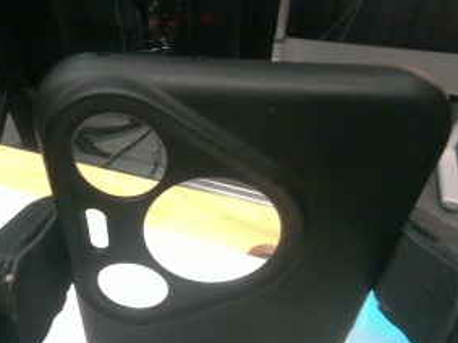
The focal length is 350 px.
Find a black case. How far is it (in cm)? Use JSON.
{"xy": [327, 133], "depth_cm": 6.2}
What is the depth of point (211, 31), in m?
1.69
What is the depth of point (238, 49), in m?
1.55
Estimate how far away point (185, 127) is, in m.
0.06
